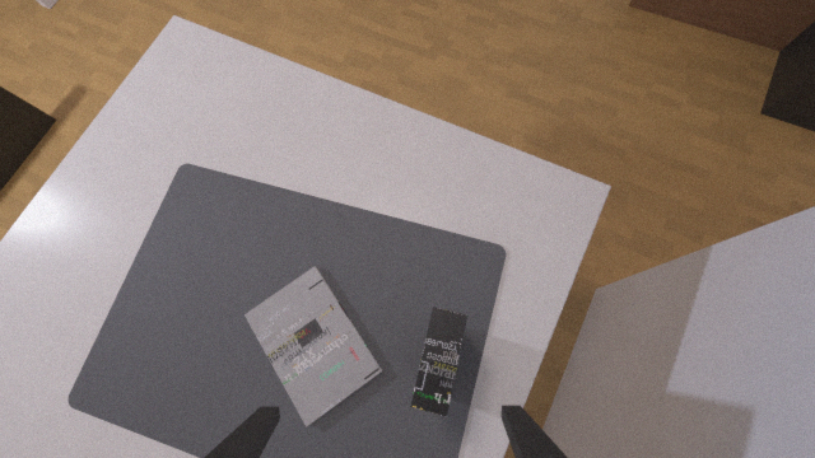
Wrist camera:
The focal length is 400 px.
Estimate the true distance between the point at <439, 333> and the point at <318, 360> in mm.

262 millimetres

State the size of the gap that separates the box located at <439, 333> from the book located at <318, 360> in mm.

58 millimetres

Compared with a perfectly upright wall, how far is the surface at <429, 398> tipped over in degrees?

90 deg

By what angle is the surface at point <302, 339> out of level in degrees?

0 deg

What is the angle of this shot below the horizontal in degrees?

73 deg

